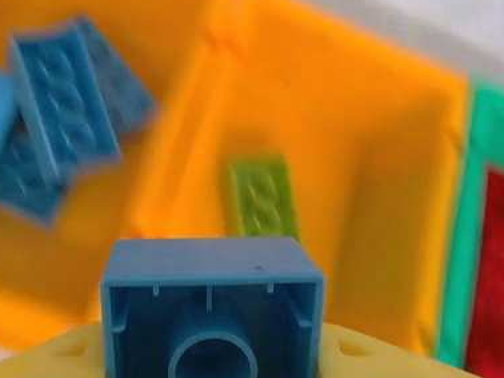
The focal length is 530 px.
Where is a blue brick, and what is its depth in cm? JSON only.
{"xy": [214, 319], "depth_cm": 7.6}
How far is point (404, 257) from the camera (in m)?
0.230
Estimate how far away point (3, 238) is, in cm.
24.9
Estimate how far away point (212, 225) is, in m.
0.275
